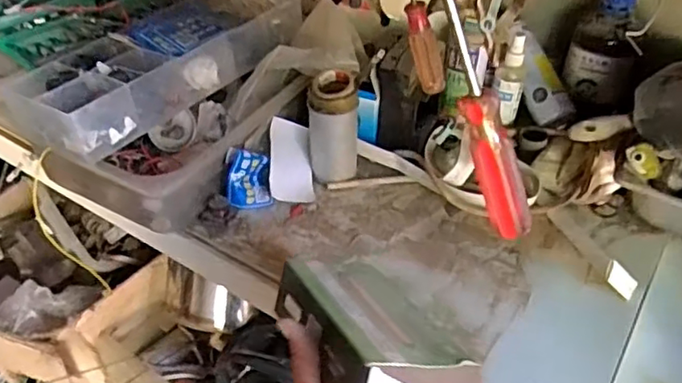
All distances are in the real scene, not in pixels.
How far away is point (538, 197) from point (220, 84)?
37.9cm

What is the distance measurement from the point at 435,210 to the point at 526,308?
0.153m

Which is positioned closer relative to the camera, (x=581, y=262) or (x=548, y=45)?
(x=581, y=262)

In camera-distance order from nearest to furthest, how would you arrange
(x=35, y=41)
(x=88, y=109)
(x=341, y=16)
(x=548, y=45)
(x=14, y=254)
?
(x=88, y=109), (x=341, y=16), (x=35, y=41), (x=548, y=45), (x=14, y=254)

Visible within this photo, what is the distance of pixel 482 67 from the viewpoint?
2.427ft

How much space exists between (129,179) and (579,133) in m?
0.464

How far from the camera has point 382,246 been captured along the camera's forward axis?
649 mm

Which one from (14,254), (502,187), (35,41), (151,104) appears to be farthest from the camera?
(14,254)

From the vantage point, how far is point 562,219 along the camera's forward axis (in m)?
0.681

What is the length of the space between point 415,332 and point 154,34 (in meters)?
0.418

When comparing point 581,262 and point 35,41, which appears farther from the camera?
point 35,41

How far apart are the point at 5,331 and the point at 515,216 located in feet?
2.546

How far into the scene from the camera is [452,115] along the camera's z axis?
2.425 feet

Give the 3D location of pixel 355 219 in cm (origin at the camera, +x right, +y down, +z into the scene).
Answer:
(1.6, 3.1, 67.9)

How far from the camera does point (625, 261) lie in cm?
62.5

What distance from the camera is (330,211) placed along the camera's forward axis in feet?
2.255

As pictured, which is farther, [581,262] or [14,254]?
[14,254]

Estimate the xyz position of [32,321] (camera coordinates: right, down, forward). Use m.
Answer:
(-0.429, 0.181, 0.847)

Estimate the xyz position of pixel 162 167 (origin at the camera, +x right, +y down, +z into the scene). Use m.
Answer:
(-0.190, -0.025, 0.647)

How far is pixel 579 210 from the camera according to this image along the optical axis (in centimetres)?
68.9

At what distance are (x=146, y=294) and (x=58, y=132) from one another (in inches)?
16.29

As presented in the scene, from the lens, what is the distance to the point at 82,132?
0.547 metres

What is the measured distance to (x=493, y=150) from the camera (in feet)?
1.074
